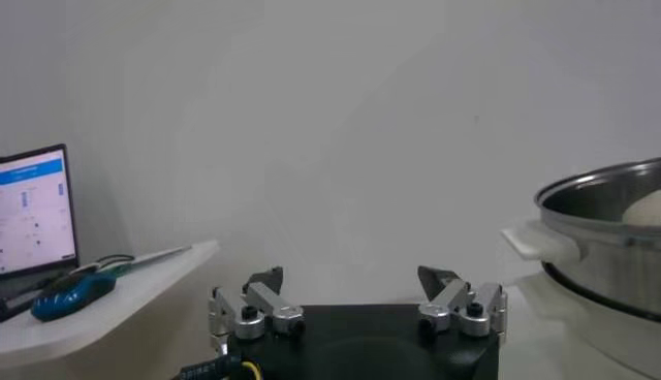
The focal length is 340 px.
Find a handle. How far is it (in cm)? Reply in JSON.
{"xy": [538, 243], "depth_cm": 31.6}
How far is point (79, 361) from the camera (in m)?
0.799
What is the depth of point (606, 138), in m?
0.583
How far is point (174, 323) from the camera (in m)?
0.748
